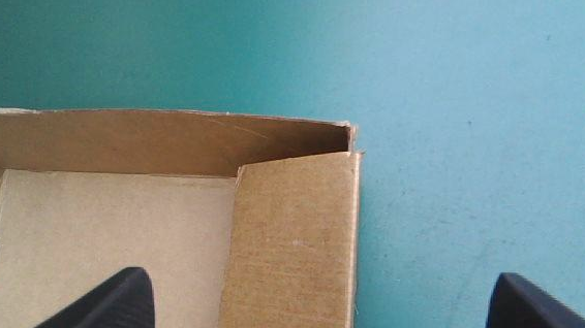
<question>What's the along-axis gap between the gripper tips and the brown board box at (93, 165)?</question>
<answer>About 9.9 in.</answer>
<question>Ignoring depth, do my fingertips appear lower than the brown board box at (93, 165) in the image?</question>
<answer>Yes.</answer>
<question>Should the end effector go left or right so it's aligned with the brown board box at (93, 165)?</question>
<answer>That's left.</answer>
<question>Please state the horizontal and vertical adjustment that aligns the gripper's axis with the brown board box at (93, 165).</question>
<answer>Go 6.5 in to the left and 2.2 in down.</answer>
